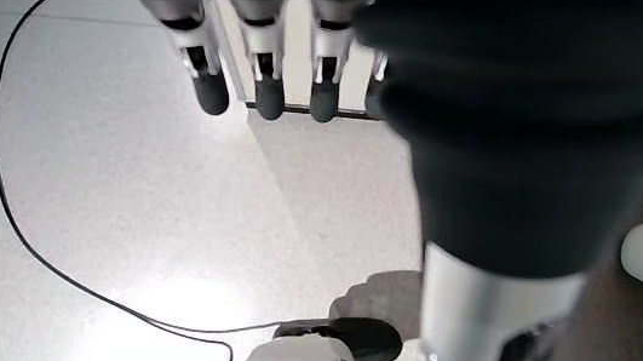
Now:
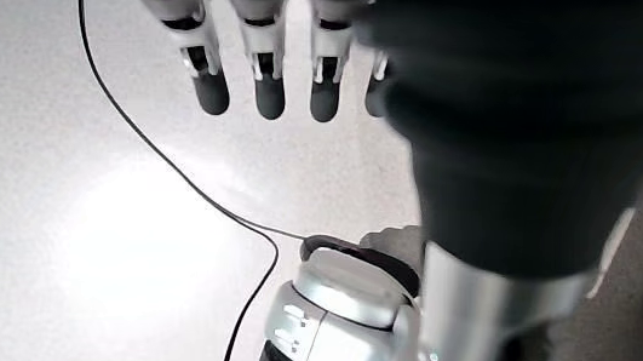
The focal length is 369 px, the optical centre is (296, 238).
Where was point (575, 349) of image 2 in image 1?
[574, 343]
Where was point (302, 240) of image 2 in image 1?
[271, 333]
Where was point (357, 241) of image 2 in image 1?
[326, 314]
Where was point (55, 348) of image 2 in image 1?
out of view
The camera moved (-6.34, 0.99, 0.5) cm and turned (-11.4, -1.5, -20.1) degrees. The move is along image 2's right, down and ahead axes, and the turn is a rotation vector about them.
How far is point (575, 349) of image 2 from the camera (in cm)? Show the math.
Match in image 1: (574, 343)
Lens distortion: small
Corrected for the turn = (574, 343) rotated by (11.4, 1.5, 20.1) degrees = (533, 355)
Parallax in x = 533 - 575 = -42 px
Pixels from centre = 533 - 296 = 237 px
Depth = (focal length × move right - pixels from centre × move ahead) / parallax = (369 × (-6.34) - 237 × 0.5) / (-42) = (-2339.46 - 118.5) / (-42) = -2457.96 / (-42) = 58.5 cm
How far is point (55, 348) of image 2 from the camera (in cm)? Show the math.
Match in image 1: out of view, so can't triangulate
Depth ≈ 61.2 cm
